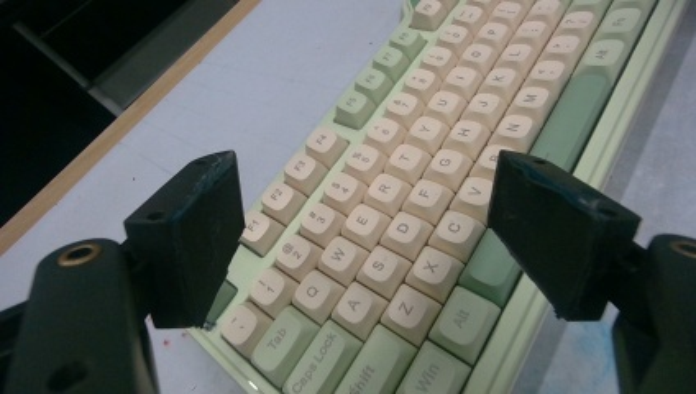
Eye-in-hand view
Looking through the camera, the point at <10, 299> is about 27.3 cm away.
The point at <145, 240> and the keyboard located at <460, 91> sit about 16.3 cm from each other.
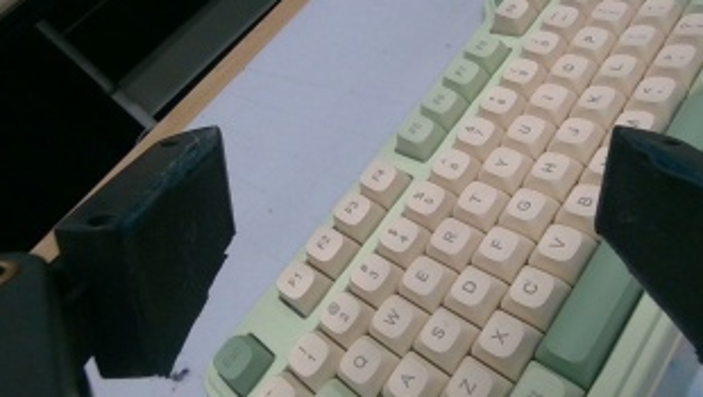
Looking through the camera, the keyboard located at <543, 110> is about 20.1 cm away.
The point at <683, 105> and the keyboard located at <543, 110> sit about 5.2 cm from each other.
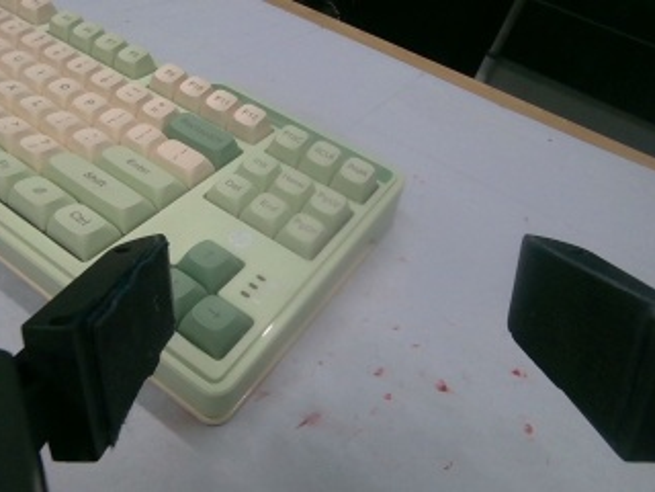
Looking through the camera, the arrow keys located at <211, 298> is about 15.5 cm away.
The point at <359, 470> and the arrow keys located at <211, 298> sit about 7.9 cm from each other.
